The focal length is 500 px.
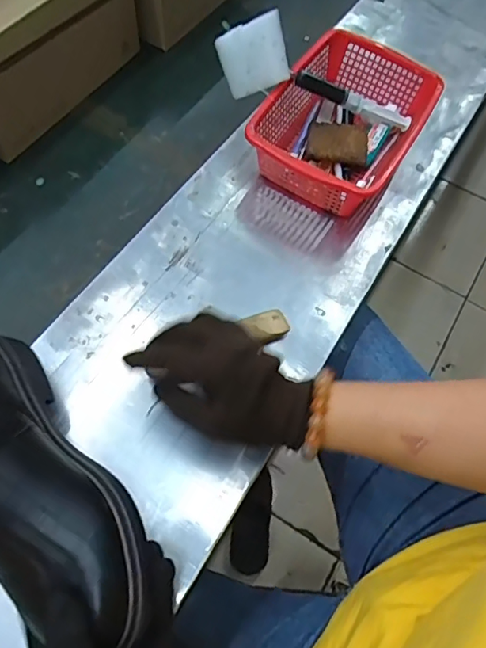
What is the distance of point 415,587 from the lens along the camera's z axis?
342 mm

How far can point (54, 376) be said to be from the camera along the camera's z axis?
0.436 meters

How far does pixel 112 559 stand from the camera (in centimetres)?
31.2

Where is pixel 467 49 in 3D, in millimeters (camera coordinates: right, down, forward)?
(326, -399, 734)

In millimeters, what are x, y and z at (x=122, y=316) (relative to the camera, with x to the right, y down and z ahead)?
(-112, -7, 470)

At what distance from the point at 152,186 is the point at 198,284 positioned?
0.157 meters

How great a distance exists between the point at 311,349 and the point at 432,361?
0.975 m

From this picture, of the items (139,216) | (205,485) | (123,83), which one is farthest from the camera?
(123,83)

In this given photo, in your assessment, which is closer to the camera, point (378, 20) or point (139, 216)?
point (139, 216)

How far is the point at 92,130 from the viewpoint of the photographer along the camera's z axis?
0.609 m

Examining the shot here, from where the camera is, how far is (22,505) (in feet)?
0.994

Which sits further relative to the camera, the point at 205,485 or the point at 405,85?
the point at 405,85

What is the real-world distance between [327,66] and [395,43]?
7.52 inches

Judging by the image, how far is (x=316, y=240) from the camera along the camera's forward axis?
1.740 feet

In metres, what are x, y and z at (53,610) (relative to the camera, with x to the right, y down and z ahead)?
(-0.110, 0.165, 0.292)

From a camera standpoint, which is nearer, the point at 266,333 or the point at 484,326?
the point at 266,333

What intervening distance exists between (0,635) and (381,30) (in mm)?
810

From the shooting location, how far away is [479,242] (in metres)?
1.561

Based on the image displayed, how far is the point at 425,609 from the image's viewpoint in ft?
1.066

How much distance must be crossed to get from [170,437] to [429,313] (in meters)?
1.169

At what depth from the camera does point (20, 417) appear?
0.343 metres

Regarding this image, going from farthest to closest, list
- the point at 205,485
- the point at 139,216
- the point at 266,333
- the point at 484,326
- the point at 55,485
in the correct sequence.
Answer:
1. the point at 484,326
2. the point at 139,216
3. the point at 266,333
4. the point at 205,485
5. the point at 55,485

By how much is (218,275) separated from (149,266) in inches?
2.69
